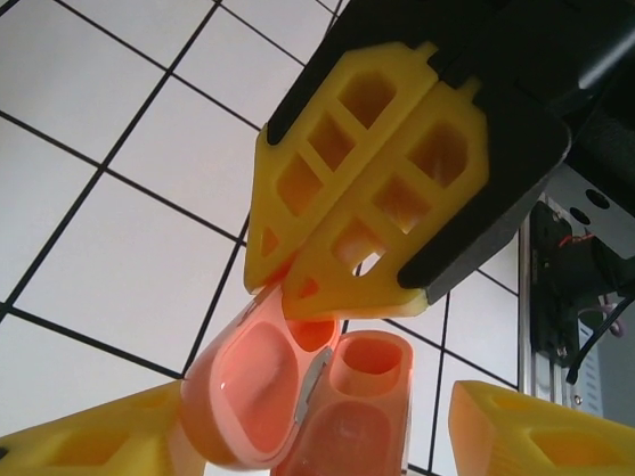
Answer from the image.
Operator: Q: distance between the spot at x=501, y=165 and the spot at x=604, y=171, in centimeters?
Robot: 4.8 centimeters
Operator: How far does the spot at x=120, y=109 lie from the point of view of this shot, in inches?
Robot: 12.1 inches
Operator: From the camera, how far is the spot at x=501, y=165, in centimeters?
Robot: 7.7 centimeters
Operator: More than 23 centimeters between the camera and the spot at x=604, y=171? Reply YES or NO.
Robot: NO
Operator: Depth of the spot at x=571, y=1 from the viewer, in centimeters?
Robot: 7.5 centimeters
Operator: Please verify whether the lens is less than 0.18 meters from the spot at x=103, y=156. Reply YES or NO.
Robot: NO
